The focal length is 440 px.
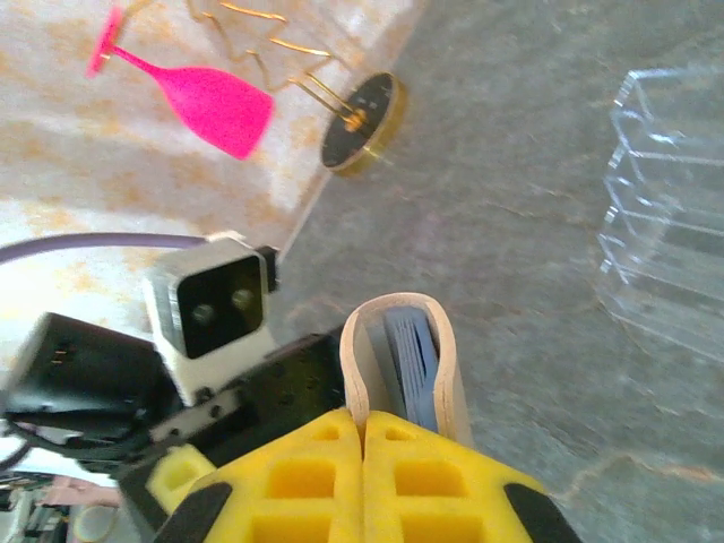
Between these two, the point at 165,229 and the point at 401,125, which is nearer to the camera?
the point at 401,125

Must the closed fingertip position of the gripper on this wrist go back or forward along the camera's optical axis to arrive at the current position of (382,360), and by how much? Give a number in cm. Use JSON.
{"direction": "forward", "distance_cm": 2.8}

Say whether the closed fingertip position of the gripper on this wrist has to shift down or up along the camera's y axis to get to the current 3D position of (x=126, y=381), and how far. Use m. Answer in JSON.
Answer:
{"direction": "down", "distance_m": 0.025}

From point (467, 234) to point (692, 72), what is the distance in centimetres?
19.4

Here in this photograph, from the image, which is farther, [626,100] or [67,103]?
[67,103]

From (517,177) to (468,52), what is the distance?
0.216 metres

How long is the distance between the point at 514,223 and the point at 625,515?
0.214m

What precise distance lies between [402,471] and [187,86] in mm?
487

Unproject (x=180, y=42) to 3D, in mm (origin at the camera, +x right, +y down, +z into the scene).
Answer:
(-249, -301, 586)

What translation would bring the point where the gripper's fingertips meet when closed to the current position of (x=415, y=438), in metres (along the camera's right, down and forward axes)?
(0.008, -0.005, -0.016)

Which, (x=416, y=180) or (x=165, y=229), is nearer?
(x=416, y=180)

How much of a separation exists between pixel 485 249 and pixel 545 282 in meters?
0.067

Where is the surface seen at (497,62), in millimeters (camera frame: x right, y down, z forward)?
(138, -216, 463)

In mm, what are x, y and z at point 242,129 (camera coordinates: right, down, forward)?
(-136, -152, 485)

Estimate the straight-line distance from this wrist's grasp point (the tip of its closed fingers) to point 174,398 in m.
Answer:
0.191

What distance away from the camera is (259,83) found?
647 mm

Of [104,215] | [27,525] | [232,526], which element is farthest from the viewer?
[27,525]

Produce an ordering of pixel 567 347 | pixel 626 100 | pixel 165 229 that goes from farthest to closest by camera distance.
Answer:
pixel 165 229 > pixel 626 100 > pixel 567 347

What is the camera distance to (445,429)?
0.094 meters

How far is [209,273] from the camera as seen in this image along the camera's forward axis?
0.181 meters

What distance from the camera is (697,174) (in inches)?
10.68

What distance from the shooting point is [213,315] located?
189mm

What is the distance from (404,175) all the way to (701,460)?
0.373m

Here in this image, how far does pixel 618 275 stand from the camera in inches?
11.18

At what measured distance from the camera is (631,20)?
13.99 inches

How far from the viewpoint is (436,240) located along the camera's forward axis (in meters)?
0.425

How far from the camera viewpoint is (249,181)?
2.268 ft
